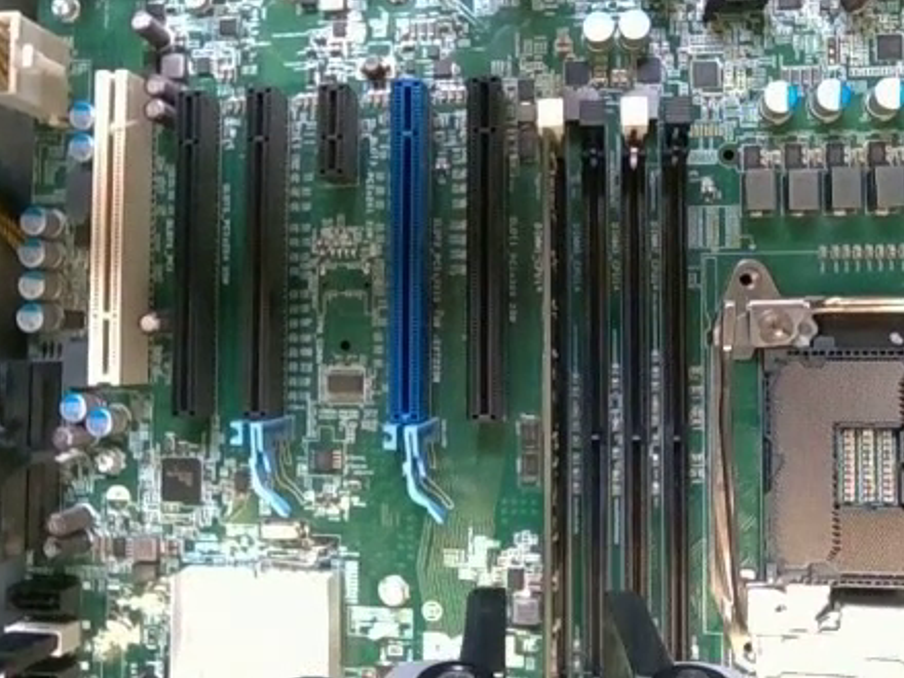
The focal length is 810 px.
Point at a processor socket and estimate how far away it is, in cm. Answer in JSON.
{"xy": [870, 465], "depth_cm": 20.1}
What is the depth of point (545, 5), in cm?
21.9
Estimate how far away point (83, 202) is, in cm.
23.1
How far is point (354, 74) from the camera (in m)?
0.226
